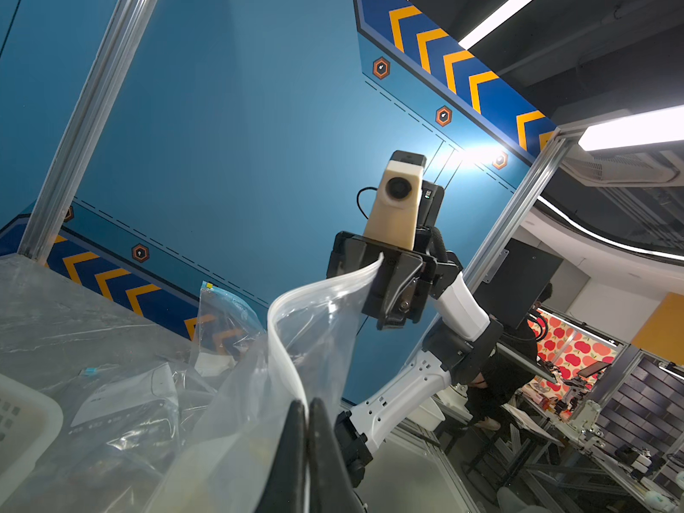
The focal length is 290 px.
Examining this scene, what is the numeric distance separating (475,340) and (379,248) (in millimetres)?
346

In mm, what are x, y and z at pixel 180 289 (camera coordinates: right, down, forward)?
(-432, 81, 721)

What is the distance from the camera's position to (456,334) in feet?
1.74

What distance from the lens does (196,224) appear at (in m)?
0.70

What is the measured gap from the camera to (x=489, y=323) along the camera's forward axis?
542 mm

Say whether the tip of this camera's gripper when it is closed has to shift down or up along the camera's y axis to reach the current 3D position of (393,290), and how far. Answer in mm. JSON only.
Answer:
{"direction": "up", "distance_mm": 21}

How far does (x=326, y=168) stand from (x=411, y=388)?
0.50m

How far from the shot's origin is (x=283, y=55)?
65.5 cm

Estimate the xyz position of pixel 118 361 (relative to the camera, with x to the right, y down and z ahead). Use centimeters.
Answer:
(-42.7, 18.9, 50.4)

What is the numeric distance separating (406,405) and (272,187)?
21.13 inches

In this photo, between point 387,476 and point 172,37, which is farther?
point 387,476

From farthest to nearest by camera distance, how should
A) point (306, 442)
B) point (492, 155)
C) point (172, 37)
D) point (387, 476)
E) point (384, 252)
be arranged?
1. point (492, 155)
2. point (387, 476)
3. point (172, 37)
4. point (384, 252)
5. point (306, 442)

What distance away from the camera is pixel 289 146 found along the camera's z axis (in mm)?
700

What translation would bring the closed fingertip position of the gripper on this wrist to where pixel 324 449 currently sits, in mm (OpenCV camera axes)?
(7, -4, -23)

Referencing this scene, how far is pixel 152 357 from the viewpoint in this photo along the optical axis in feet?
1.86

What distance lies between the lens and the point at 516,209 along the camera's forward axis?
0.83m

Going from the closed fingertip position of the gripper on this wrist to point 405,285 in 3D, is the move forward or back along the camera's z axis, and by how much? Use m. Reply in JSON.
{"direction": "forward", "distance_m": 0.173}

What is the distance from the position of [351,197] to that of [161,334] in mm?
563

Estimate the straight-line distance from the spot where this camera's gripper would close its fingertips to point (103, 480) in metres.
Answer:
0.45

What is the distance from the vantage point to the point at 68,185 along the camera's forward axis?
60.1cm

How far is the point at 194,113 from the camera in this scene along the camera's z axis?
0.64 m

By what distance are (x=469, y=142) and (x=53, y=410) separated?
0.92m

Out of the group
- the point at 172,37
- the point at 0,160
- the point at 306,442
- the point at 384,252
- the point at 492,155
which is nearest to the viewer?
the point at 306,442

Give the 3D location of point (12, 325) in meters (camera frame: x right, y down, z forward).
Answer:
(-0.565, 0.112, 0.430)

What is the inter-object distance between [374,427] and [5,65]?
845 mm

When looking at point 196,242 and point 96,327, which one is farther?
point 196,242

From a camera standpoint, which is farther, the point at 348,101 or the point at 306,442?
the point at 348,101
